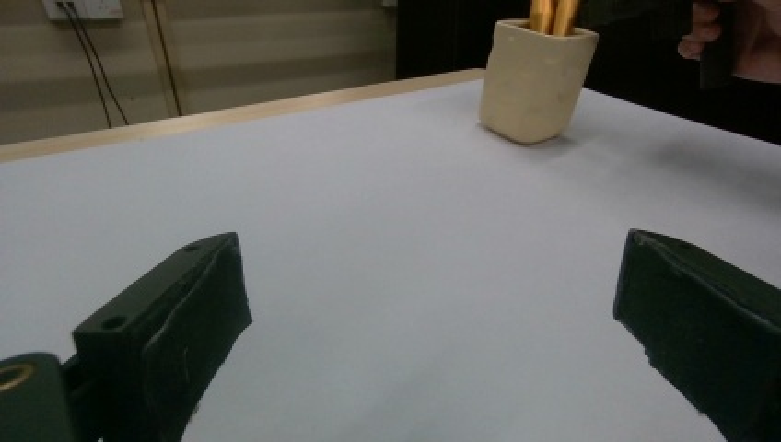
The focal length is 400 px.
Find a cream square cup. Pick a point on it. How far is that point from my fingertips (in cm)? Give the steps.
Where the fingertips would meet: at (427, 244), depth ≈ 11.2 cm
Cream square cup: at (538, 61), depth ≈ 36.7 cm
Forward = object depth - fingertip depth = 36.7 - 11.2 = 25.5 cm
Right of the fingertips ≈ 12.8 cm
Down from the fingertips ≈ -15.4 cm
Straight-line distance = sqrt(forward^2 + right^2 + down^2) = sqrt(25.5^2 + 12.8^2 + (-15.4)^2) = 32.4 cm
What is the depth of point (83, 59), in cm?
110.8
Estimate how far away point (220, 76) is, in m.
1.394
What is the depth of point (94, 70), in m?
1.135
